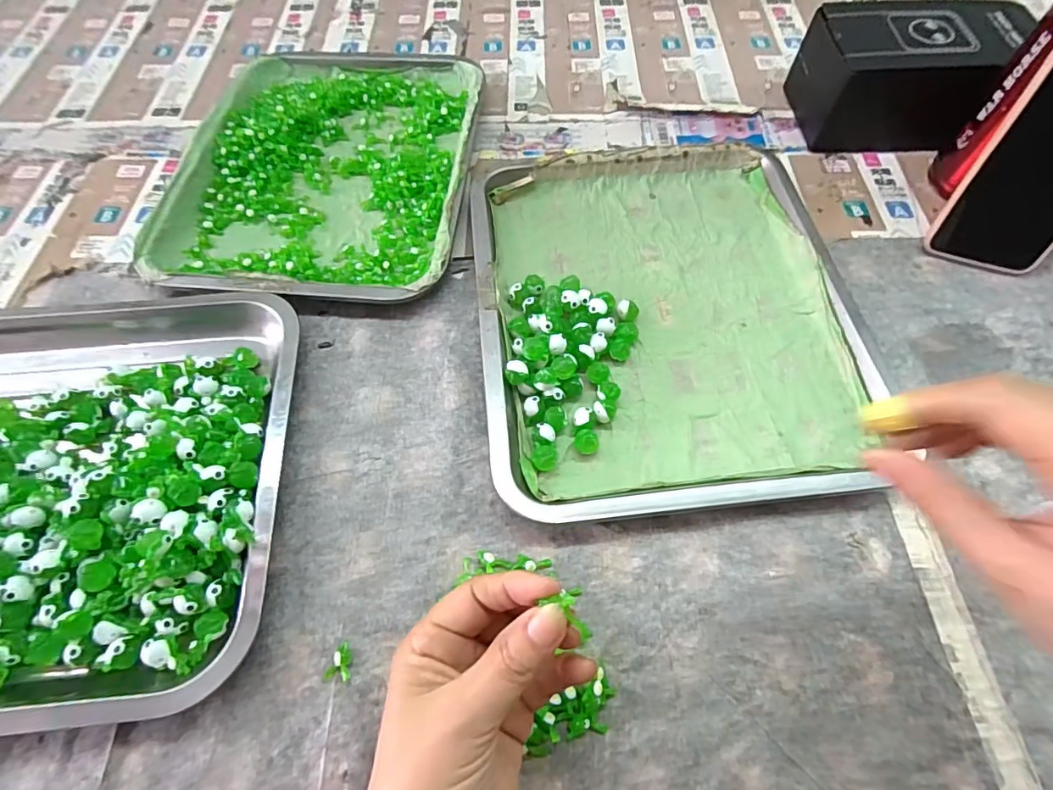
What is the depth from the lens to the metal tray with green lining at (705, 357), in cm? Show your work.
Opposite edges: (480, 359), (882, 362)
True size across the line of sight ≈ 29.1 cm
Size in pixels = √((882 - 480)² + (362 - 359)²) = 402 px
Focal length ≈ 510 px
Distance = focal length · true size / size in pixels = 510 · 29.1 / 402 = 36.9 cm
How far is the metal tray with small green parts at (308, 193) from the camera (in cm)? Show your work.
Opposite edges: (142, 227), (456, 227)
True size across the line of sight ≈ 28.0 cm
Size in pixels = 456 - 142 = 314 px
Distance = focal length · true size / size in pixels = 510 · 28.0 / 314 = 45.5 cm
